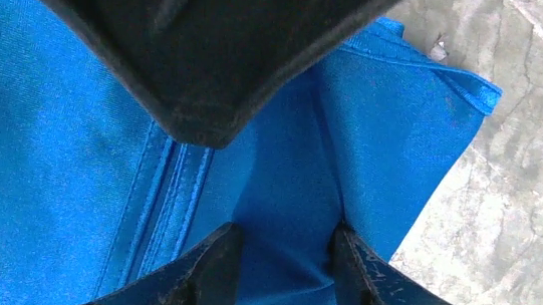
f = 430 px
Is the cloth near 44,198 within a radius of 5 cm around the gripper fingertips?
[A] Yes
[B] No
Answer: B
